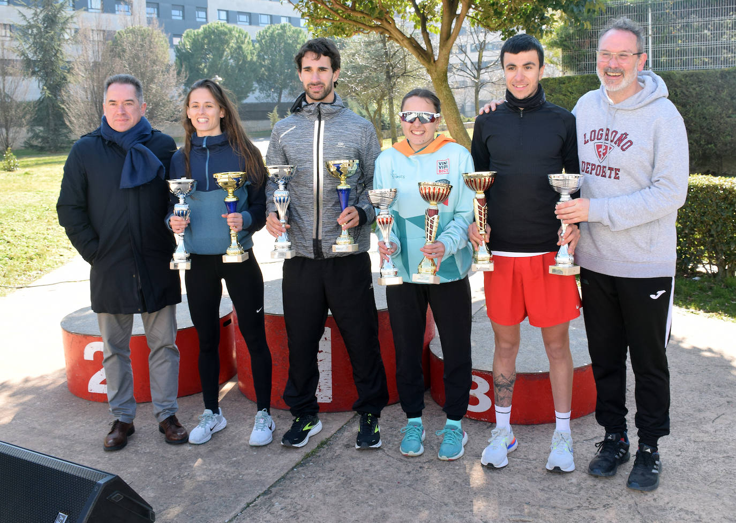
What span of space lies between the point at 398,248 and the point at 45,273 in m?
7.78

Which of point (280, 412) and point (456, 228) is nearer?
point (456, 228)

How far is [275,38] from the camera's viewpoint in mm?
67125

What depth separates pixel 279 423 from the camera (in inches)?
167

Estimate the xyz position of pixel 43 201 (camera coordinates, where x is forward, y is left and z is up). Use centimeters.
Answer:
(1464, 778, 145)

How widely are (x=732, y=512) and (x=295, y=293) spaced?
258cm

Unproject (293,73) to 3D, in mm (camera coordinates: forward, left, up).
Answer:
(70438, 8565, 21738)

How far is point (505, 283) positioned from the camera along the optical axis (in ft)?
11.3

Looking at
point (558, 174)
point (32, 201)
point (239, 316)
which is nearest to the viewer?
point (558, 174)

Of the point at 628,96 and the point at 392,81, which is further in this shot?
the point at 392,81

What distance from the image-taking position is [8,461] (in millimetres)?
2639

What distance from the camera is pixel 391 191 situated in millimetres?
3350

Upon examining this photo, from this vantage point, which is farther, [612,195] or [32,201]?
[32,201]

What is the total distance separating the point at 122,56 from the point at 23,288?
31.8 m

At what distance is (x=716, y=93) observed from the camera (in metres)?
14.0

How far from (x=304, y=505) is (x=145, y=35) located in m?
40.1

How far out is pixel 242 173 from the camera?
12.0 feet

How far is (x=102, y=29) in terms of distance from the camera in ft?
115

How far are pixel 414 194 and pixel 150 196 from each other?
1689 millimetres

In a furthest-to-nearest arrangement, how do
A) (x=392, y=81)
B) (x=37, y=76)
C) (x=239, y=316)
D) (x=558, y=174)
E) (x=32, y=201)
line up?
(x=37, y=76)
(x=392, y=81)
(x=32, y=201)
(x=239, y=316)
(x=558, y=174)

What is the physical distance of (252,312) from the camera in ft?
12.8

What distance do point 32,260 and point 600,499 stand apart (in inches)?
372

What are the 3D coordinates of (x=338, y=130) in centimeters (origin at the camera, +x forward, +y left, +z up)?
(371, 18, 80)
